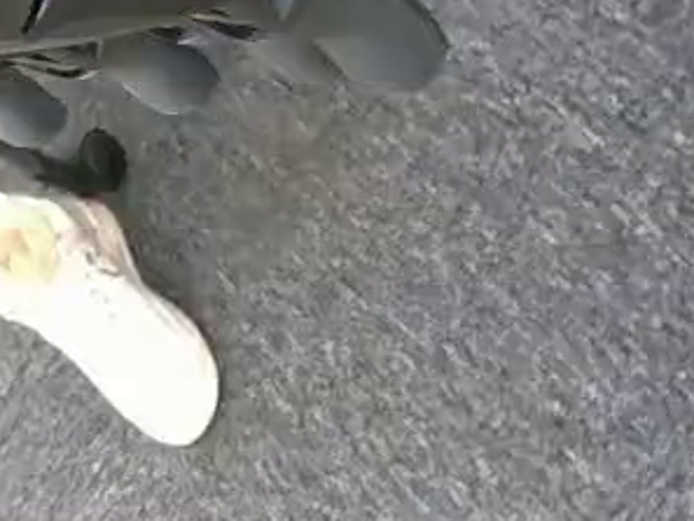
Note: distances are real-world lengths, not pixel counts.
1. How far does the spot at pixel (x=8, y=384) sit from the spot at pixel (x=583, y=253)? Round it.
0.54 m
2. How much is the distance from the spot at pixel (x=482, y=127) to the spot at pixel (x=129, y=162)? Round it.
0.33 m
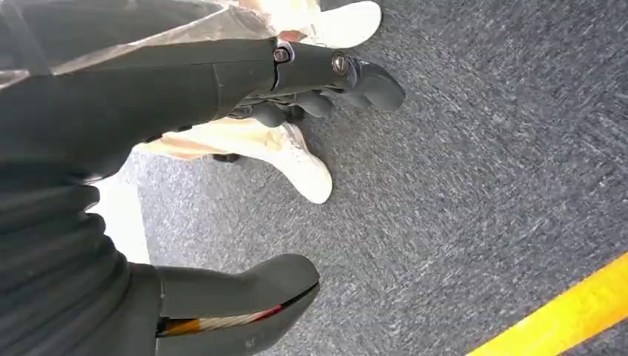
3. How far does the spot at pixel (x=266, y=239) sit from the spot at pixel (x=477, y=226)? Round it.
0.55 m
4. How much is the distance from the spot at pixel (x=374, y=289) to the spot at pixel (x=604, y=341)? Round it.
0.36 m
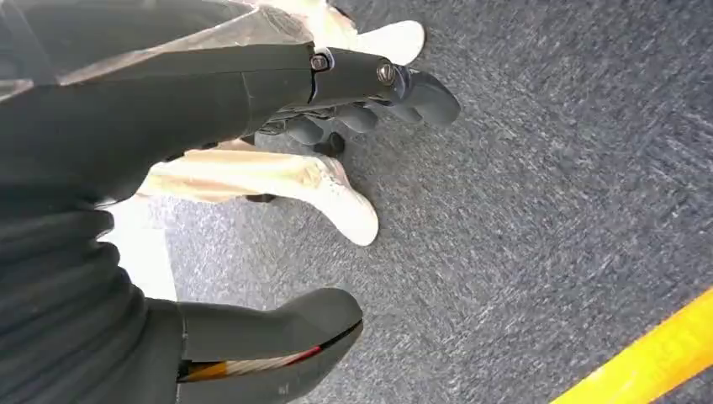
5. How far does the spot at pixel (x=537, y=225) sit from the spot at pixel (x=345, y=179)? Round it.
0.42 m
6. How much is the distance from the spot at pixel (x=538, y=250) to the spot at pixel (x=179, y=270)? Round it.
1.34 m
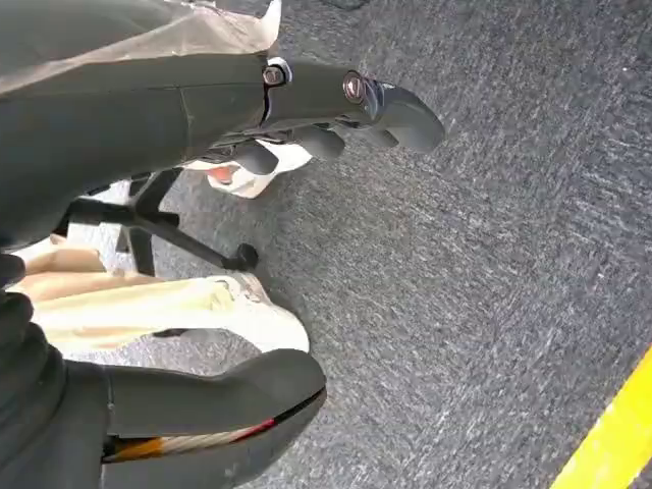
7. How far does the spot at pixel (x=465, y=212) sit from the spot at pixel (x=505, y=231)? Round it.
0.07 m
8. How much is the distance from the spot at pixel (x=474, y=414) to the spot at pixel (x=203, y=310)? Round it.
0.44 m
